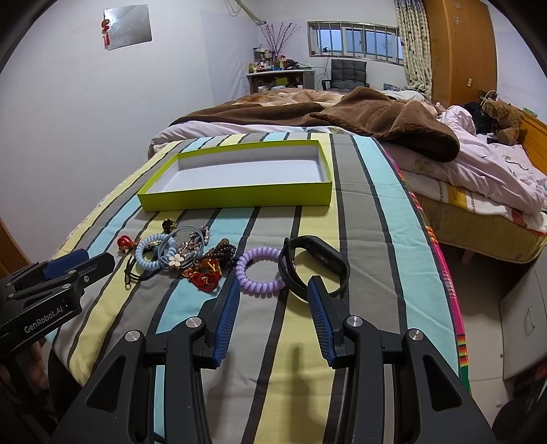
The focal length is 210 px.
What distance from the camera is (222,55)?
1.589 metres

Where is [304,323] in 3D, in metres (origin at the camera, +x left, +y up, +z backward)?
(-0.025, -0.073, -0.150)

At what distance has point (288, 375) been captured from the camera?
12.0cm

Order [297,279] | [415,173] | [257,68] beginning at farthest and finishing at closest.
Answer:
[257,68] > [415,173] > [297,279]

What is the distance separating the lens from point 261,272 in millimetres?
192

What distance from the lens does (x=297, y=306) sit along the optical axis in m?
0.162

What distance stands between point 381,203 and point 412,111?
468 millimetres

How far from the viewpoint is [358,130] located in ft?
1.823

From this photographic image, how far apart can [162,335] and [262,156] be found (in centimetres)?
34.7

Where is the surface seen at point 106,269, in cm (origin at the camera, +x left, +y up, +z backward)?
(13.9, -3.4, -13.5)

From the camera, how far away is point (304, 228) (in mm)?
231

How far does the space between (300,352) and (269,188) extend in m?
0.179

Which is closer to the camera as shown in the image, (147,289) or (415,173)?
(147,289)

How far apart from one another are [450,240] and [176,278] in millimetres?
741

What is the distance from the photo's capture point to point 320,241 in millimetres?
187

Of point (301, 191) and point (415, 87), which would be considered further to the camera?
point (415, 87)

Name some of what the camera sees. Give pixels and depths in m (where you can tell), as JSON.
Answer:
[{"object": "purple coil tie", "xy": [259, 269]}, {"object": "empty lime-green tray", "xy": [239, 198], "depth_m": 0.258}, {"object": "black wristband", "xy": [313, 264], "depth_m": 0.193}]

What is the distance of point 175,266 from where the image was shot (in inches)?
7.37
